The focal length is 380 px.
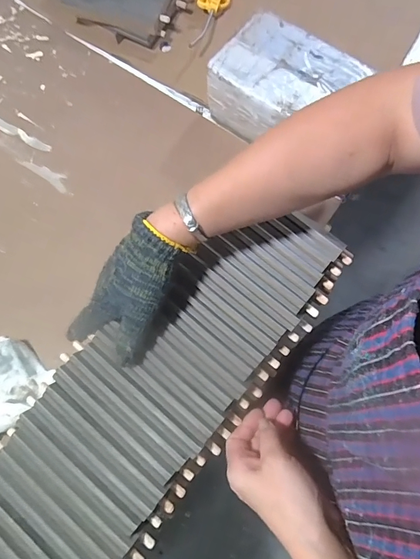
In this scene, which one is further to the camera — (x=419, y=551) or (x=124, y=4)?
(x=124, y=4)

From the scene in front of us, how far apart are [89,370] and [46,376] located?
136mm

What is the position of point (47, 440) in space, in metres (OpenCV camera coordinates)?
(-0.156, 0.155, 0.363)

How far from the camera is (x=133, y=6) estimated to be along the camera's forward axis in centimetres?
60.7

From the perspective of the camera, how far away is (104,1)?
0.610 meters

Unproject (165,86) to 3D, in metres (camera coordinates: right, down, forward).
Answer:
(-0.069, -0.303, 0.614)

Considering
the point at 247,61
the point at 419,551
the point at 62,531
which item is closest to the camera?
the point at 419,551

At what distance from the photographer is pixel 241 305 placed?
1.286 ft

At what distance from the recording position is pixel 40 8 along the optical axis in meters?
0.667

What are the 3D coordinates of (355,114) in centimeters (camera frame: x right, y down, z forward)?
(10.8, -12.2, 28.3)

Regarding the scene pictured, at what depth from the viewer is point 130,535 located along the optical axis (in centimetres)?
33.5

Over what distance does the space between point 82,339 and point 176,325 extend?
4.40 inches

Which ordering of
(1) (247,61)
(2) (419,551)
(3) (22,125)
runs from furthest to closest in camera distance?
(3) (22,125) → (1) (247,61) → (2) (419,551)

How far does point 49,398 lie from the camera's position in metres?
0.375

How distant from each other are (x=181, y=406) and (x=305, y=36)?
0.487 metres

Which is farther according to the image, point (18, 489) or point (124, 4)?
point (124, 4)

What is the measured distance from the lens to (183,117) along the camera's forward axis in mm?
579

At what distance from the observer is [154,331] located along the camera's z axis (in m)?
0.383

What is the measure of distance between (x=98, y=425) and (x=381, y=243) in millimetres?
1379

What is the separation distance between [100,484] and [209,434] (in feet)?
0.369

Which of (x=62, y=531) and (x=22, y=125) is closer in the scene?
(x=62, y=531)

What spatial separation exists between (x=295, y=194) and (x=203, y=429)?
23.2cm

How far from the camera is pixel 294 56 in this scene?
503mm
